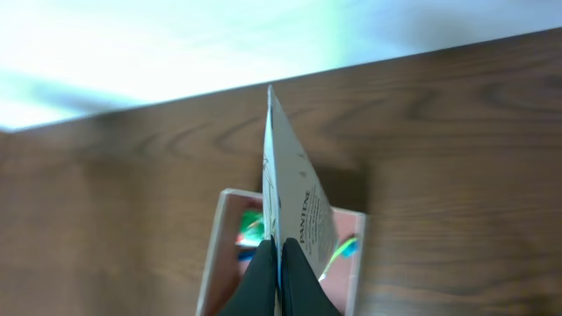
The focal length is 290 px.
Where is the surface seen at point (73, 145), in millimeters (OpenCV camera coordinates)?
(-511, -28, 703)

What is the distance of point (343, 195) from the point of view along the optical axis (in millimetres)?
430

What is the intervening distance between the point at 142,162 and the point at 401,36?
0.535 meters

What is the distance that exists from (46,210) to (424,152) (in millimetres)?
834

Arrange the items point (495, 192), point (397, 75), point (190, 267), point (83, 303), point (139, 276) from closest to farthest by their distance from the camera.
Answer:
point (495, 192)
point (397, 75)
point (190, 267)
point (139, 276)
point (83, 303)

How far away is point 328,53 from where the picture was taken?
0.441 m

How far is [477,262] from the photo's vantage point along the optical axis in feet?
1.149

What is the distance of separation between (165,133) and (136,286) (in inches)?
11.90

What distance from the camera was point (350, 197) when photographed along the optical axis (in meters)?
0.425

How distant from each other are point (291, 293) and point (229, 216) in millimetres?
376

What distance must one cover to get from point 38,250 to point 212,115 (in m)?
0.544

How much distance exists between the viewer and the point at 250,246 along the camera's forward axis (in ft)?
1.496

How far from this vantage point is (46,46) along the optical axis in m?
0.431

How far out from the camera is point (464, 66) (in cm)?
40.6

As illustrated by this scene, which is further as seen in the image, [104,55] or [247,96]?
[247,96]

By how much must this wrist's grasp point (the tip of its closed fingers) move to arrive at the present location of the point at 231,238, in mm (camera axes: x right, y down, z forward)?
(-71, 89, 339)

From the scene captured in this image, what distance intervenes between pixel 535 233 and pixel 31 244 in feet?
3.192

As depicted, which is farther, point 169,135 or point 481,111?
point 169,135

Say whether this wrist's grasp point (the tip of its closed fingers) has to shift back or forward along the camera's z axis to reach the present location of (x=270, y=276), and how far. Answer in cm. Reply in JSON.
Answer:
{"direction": "back", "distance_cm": 2.7}

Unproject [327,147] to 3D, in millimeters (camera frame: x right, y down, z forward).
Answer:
(78, -15, 457)

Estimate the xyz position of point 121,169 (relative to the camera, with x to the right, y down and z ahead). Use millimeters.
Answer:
(-343, 29, 621)

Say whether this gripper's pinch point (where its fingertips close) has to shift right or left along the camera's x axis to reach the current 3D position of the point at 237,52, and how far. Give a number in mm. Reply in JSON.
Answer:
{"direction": "left", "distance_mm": 63}

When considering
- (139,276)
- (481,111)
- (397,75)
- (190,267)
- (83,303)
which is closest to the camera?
(481,111)

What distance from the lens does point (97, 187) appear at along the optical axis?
638mm

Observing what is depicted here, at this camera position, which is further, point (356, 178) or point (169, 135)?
point (169, 135)

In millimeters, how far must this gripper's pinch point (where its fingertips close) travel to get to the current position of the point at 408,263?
350

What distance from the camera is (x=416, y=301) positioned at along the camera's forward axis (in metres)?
0.365
